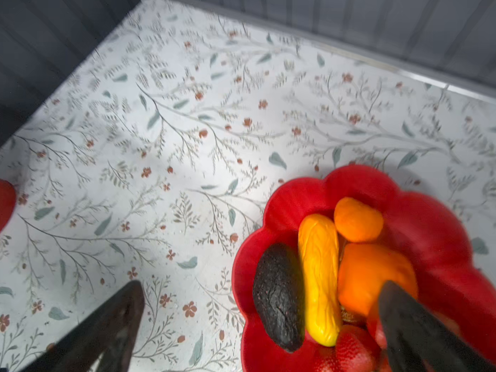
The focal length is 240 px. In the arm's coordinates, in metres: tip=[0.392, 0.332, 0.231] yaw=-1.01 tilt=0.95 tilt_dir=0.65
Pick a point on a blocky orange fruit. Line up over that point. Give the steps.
Blocky orange fruit: pixel (368, 271)
Going straight down, the gripper lands at: (280, 290)
Offset right in the picture ≈ 0.085 m
Offset up in the picture ≈ 0.015 m
Picture right, in the arm's axes = (cos(yaw), sin(yaw)) = (cos(-1.01), sin(-1.01)) = (0.532, -0.847)
Picture up, in the arm's axes = (-sin(yaw), cos(yaw)) = (0.847, 0.532)
Move = offset right × picture right + offset up × picture up = 0.085 × (0.532, -0.847) + 0.015 × (0.847, 0.532) = (0.058, -0.064) m
New position = tip + move = (0.392, 0.332) + (0.058, -0.064) = (0.450, 0.268) m
Distance to move = √(0.058² + (-0.064)²) = 0.086 m
Lined up already (within 0.02 m)? 0.086 ≥ 0.02, so no
